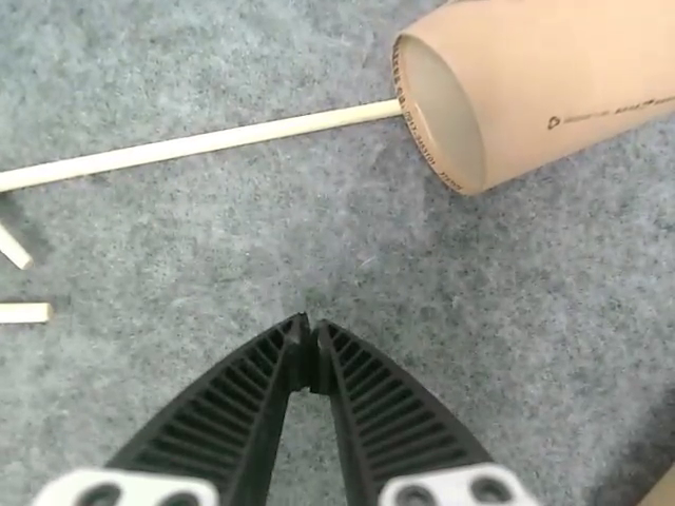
Input: Compared with the surface at x=245, y=163, is the surface at x=563, y=151 closer to the camera? Return a boolean.
Output: true
Input: The surface at x=80, y=245 further away than the surface at x=230, y=411? Return a boolean.
Output: true
Input: Tell me how far into the scene the surface at x=288, y=78 sits, measured from the camera.
Output: roughly 6.7 inches
Input: From the viewpoint of this shot, is the surface at x=440, y=343 under 10 inches away? Return a boolean.
Output: true
Input: Depth to the surface at x=12, y=475, please.
Output: roughly 5.2 inches
